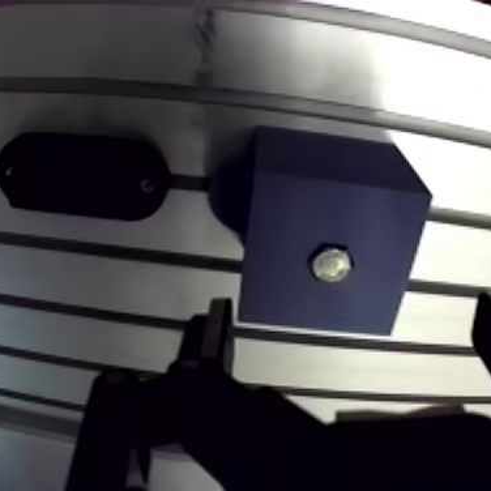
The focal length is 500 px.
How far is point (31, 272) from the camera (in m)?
0.30
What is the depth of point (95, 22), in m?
0.23
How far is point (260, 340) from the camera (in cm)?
32.9
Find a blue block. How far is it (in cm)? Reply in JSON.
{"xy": [342, 196], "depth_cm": 20.1}
